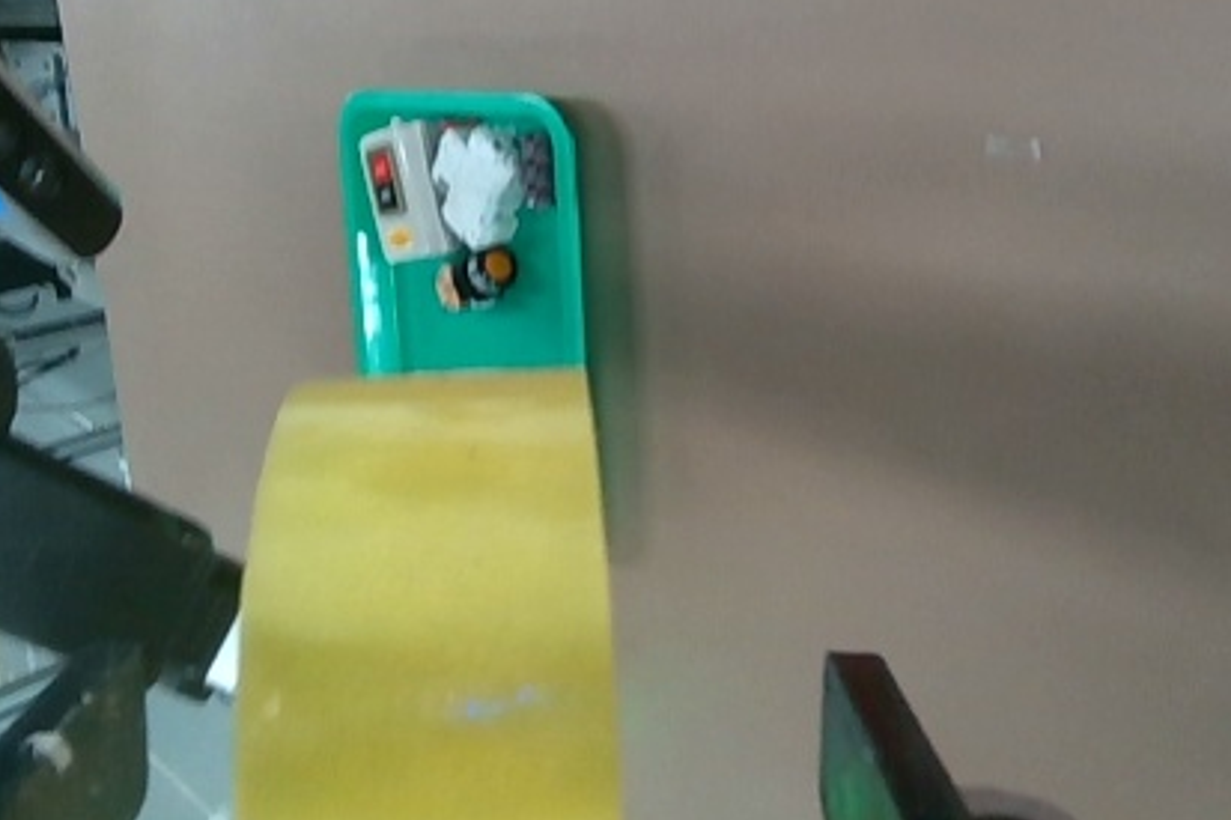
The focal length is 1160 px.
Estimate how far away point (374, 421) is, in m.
0.195
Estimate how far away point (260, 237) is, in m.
1.118
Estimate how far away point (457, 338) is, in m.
0.895
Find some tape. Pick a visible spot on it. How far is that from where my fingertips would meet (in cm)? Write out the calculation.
Where the fingertips would meet: pixel (494, 678), depth ≈ 16.4 cm
Tape: pixel (427, 672), depth ≈ 15.9 cm
Ahead = object depth − fingertip depth = 15.9 − 16.4 = -0.5 cm
Right of the fingertips ≈ -0.9 cm
Down from the fingertips ≈ -0.2 cm
Straight-line distance = √(ahead² + right² + down²) = √((-0.5)² + (-0.9)² + (-0.2)²) = 1.0 cm
